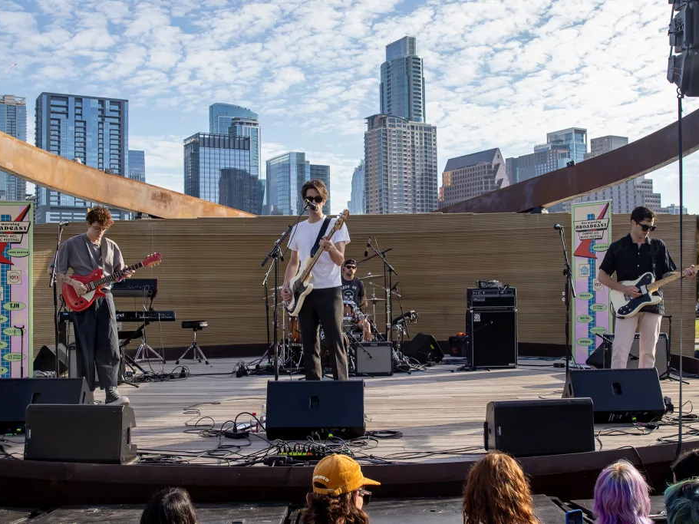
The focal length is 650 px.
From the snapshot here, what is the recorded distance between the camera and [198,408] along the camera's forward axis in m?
5.82

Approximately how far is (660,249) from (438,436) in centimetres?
291

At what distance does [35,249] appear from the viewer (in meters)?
10.0

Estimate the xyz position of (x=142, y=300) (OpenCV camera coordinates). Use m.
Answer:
(-3.24, 0.60, 10.25)

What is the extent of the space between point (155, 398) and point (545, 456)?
4062 mm

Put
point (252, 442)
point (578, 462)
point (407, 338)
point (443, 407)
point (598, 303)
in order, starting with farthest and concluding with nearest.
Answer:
1. point (407, 338)
2. point (598, 303)
3. point (443, 407)
4. point (252, 442)
5. point (578, 462)

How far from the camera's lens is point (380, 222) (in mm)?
10469

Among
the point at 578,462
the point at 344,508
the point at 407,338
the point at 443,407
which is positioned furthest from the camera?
the point at 407,338

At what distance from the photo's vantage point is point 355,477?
92.7 inches

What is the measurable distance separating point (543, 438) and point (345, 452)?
120 centimetres

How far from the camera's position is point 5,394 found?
4.69 m

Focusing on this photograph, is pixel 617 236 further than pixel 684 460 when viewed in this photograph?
Yes

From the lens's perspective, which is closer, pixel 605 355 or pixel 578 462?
pixel 578 462

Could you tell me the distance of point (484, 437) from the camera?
4.05 m

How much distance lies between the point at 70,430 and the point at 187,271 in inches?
261

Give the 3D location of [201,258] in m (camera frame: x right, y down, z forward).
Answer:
(-2.37, -0.06, 10.46)

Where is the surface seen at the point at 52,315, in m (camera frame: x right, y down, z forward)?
(-4.55, 0.82, 10.07)

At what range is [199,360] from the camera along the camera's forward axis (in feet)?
33.1

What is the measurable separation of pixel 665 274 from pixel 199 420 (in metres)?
4.27

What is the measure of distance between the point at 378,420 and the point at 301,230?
1636 mm

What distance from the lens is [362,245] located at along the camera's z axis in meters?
10.5

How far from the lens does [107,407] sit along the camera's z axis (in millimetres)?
3825

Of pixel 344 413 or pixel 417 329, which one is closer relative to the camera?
pixel 344 413
